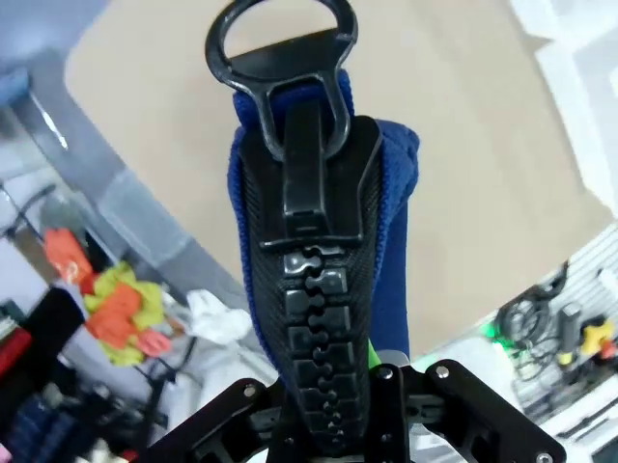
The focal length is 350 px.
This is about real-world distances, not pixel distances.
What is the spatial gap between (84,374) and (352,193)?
2575 mm

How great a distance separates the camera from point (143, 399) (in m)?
1.954

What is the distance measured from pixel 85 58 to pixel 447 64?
15.05 inches

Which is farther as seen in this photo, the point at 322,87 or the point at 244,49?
the point at 244,49

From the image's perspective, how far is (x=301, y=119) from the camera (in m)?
0.079

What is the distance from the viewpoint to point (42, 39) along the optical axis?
1.009 meters

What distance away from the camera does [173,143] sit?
0.342 metres

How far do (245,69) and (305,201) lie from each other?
4.3 centimetres

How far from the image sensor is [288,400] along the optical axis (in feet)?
0.303

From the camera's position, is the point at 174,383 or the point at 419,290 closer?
the point at 419,290

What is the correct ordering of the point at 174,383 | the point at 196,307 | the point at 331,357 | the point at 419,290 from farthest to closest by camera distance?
the point at 174,383, the point at 196,307, the point at 419,290, the point at 331,357

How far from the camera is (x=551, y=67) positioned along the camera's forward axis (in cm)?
26.6

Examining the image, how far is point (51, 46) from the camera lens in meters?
1.032

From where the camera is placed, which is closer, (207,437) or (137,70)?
(207,437)

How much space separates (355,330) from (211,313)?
1.538 meters

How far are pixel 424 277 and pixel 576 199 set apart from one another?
23.8cm

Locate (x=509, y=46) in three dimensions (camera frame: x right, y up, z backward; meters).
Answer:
(0.208, 0.198, -0.285)

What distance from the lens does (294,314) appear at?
7.2cm

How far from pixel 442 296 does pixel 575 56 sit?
0.350 m

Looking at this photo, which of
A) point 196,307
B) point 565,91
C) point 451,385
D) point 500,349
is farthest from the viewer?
point 196,307

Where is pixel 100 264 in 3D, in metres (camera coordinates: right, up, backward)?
(-0.905, -0.120, -1.333)

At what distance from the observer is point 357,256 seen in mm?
72

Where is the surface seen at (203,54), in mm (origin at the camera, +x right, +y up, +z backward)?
(-104, 178, -299)
